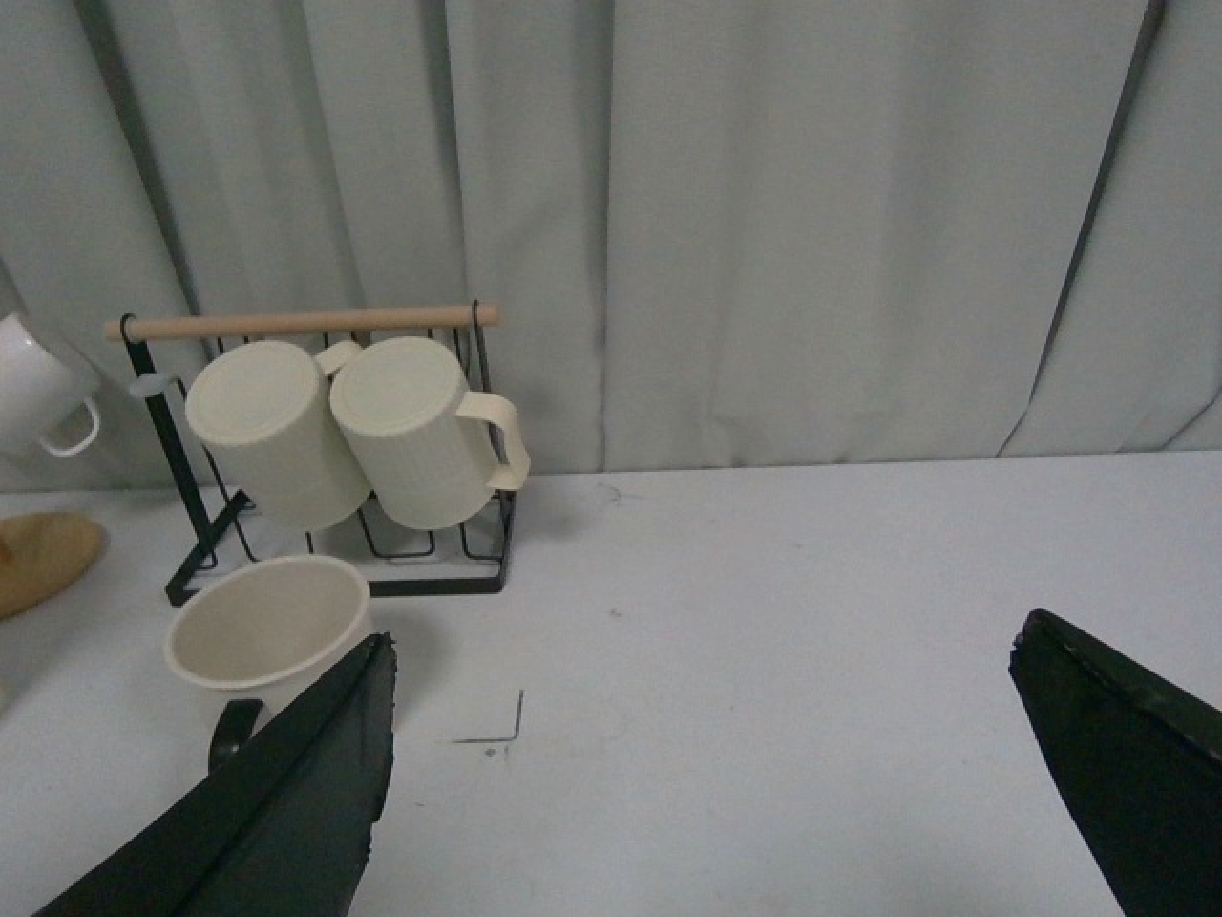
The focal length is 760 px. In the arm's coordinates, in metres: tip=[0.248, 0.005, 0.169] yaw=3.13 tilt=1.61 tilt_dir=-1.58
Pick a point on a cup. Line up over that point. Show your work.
Cup: at (270, 633)
Where the gripper would land: below the image
Gap right in the image ≈ -0.203 m
Gap up in the image ≈ 0.246 m
Image right, in the arm's axes = (cos(yaw), sin(yaw)) = (cos(3.13), sin(3.13)) = (-1.000, 0.012)
Image up, in the arm's axes = (-sin(yaw), cos(yaw)) = (-0.012, -1.000)
Move = gap right * image right + gap up * image up = -0.203 * (-1.000, 0.012) + 0.246 * (-0.012, -1.000) = (0.200, -0.248) m
Target = tip + move = (0.248, 0.005) + (0.200, -0.248) = (0.448, -0.243) m
Length of the move = sqrt(0.200^2 + (-0.248)^2) = 0.319 m
Lined up to begin with (within 0.02 m)? 0.319 >= 0.02, so no
